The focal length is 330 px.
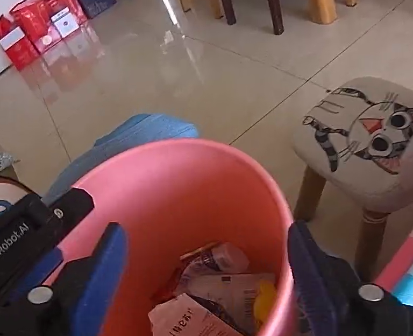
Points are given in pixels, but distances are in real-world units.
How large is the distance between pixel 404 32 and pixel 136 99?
1.15 m

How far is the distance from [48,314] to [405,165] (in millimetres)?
331

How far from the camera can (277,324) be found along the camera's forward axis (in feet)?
0.50

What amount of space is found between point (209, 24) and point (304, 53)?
0.65 meters

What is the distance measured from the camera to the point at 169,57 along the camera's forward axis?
4.989 feet

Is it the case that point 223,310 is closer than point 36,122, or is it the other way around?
point 223,310

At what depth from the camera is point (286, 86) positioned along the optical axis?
1.07 metres

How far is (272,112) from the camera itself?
1019 mm

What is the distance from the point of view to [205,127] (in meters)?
1.09

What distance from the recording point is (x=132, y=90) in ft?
4.74

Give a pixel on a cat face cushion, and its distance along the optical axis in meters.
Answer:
[363, 139], 0.496 meters

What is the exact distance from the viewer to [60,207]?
16.3 cm

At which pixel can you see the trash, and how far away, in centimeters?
[213, 311], 30.3 centimeters

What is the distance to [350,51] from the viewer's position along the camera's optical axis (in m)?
1.08

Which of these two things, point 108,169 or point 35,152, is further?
point 35,152

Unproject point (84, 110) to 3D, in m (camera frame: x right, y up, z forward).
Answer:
(-0.581, 0.268, 1.495)

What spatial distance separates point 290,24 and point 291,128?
25.95 inches

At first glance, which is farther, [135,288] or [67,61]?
[67,61]

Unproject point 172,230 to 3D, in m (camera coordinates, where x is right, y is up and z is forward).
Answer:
(-0.036, -0.065, 0.343)
